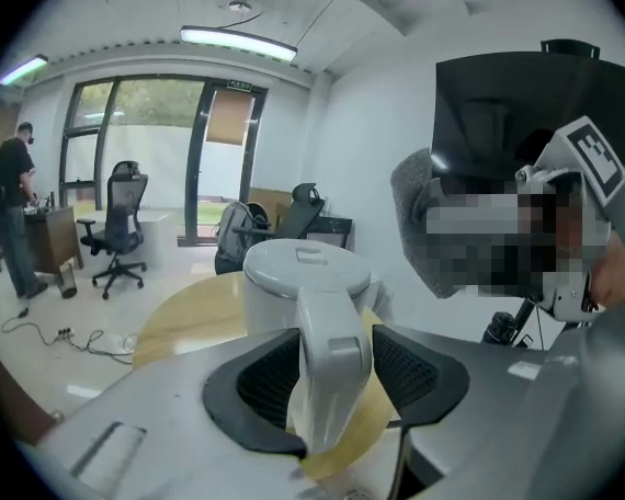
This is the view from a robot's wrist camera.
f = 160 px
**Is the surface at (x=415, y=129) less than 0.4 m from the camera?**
No.

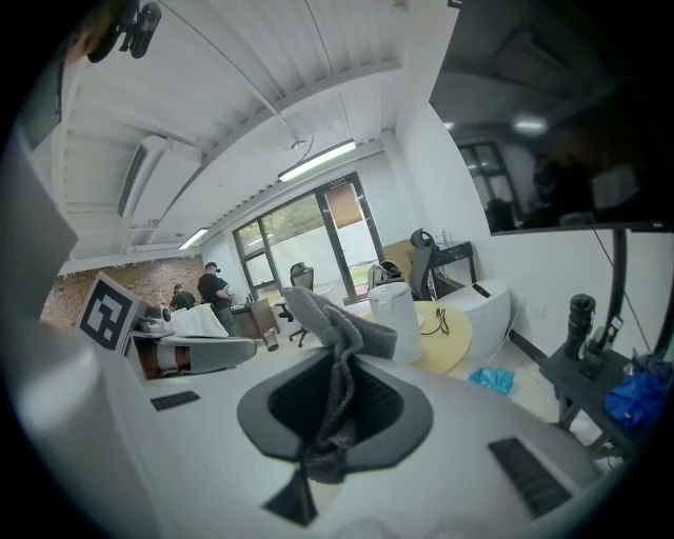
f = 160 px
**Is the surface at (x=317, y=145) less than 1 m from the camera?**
No.

